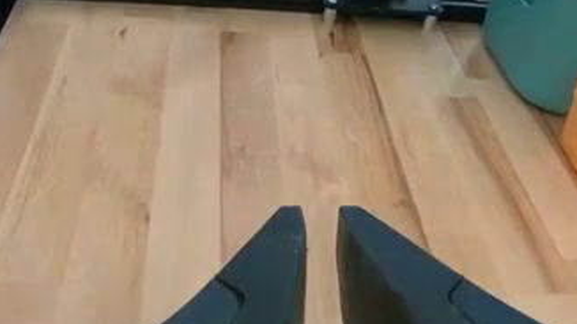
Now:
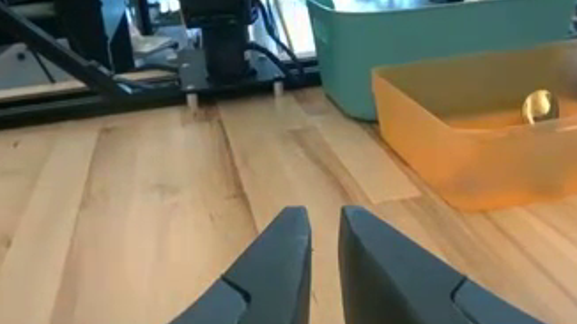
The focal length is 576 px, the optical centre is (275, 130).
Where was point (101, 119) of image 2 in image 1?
[218, 13]
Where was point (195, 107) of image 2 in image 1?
[331, 23]
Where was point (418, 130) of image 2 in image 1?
out of view
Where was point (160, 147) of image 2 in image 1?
[299, 87]
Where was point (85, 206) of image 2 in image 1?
[227, 174]
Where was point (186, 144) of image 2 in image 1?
[330, 91]
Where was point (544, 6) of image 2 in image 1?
out of view
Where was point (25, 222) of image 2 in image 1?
[160, 184]
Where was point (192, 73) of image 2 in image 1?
out of view
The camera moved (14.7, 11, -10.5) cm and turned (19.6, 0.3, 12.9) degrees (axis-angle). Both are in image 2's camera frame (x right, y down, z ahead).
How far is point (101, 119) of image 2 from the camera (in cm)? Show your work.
Same point in image 1: (218, 13)
Lens distortion: small
With the camera's turn undone = (218, 13) rotated by (-19.6, -0.3, -12.9) degrees = (213, 226)
Parallax in x = 213 - 101 = 112 px
Pixels from centre = 213 - 275 = -62 px
Depth = (focal length * move right - pixels from centre * move ahead) / parallax = (576 * 14.7 - (-62) * (-10.5)) / 112 = (8467.2 - 651) / 112 = 7816.2 / 112 = 69.8 cm
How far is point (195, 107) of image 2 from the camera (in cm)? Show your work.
Same point in image 1: (331, 23)
Lens distortion: small
With the camera's turn undone = (331, 23) rotated by (-19.6, -0.3, -12.9) degrees = (325, 211)
Parallax in x = 325 - 195 = 130 px
Pixels from centre = 325 - 275 = 50 px
Depth = (focal length * move right - pixels from centre * move ahead) / parallax = (576 * 14.7 - 50 * (-10.5)) / 130 = (8467.2 - (-525)) / 130 = 8992.2 / 130 = 69.2 cm
